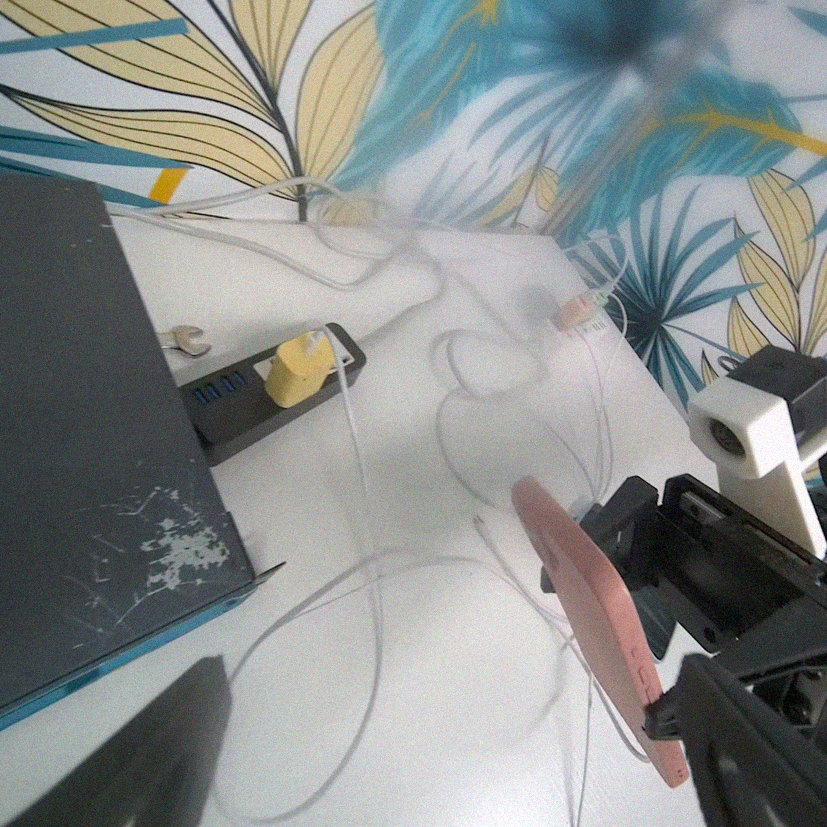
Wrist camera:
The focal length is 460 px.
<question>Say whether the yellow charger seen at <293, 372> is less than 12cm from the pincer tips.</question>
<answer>No</answer>
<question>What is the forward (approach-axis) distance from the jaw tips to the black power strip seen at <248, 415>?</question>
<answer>Approx. 23.3cm.</answer>
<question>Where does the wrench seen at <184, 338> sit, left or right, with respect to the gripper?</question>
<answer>The answer is left.</answer>
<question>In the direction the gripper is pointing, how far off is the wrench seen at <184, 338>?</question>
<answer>About 28.6cm.</answer>
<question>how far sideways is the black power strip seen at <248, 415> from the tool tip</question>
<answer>Maybe 14.5cm to the left.</answer>
